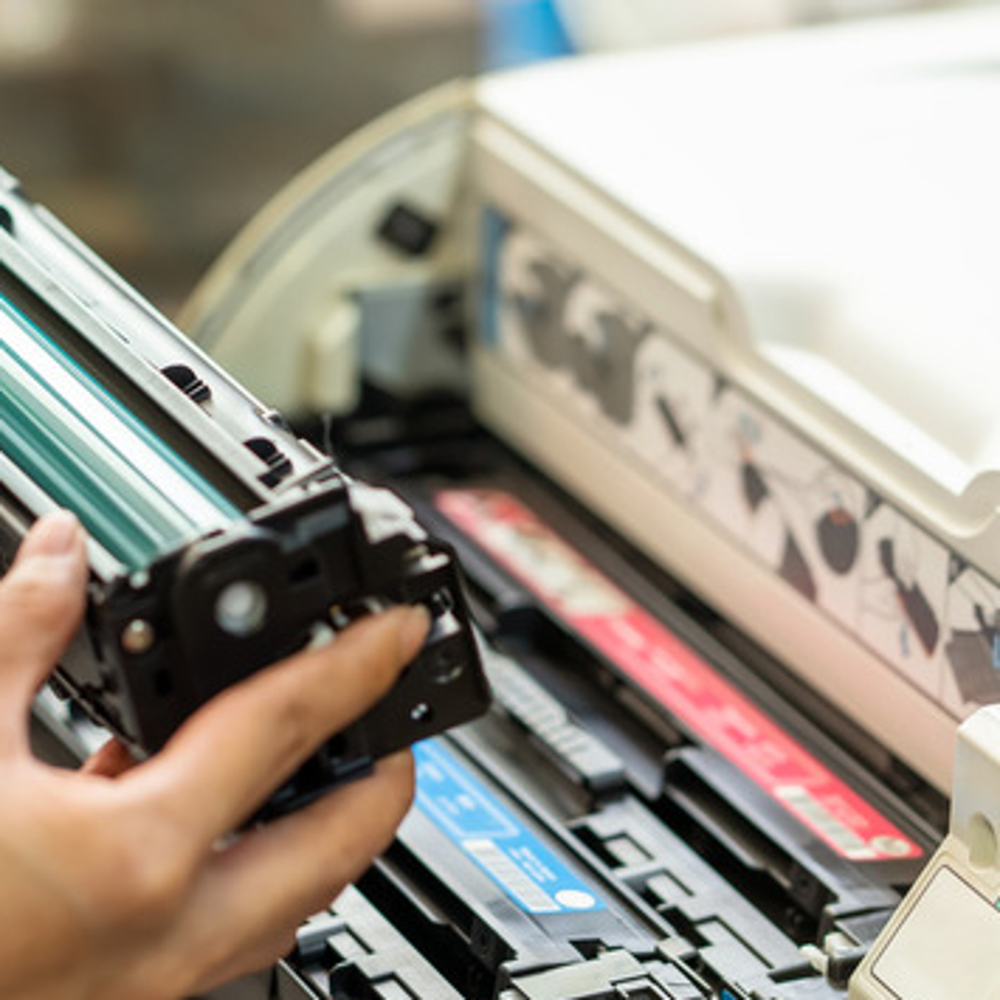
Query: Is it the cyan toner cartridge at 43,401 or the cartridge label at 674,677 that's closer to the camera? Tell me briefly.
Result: The cyan toner cartridge, I think.
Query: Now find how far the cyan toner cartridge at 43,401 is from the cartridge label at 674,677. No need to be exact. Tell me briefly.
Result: Best guess: 0.3 m.
